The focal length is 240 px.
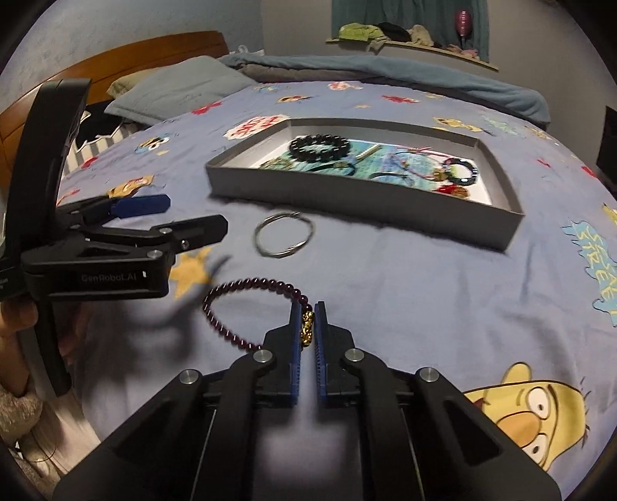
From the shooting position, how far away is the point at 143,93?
2.038 feet

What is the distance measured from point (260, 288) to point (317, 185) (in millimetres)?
89

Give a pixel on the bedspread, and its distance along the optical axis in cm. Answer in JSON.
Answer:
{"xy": [405, 293], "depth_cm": 12.5}

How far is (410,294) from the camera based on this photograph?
123 millimetres

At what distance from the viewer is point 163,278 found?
0.08 m

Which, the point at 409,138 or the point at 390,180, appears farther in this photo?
the point at 409,138

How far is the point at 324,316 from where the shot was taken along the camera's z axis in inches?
4.20

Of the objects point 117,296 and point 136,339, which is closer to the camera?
point 117,296

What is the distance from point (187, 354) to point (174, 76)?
1.17 metres

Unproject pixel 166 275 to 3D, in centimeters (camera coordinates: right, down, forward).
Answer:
(-5.7, 1.0, 8.5)

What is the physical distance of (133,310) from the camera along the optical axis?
0.466 ft

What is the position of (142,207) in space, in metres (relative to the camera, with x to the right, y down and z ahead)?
(-0.147, -0.040, 0.175)

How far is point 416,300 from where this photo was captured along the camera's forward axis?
0.393ft

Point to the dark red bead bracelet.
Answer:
[231, 287]

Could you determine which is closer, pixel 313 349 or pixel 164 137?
pixel 313 349

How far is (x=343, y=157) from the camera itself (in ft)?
0.89

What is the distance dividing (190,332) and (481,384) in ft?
0.55

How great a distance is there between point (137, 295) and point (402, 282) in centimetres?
13.6

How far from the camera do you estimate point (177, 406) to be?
0.159 ft
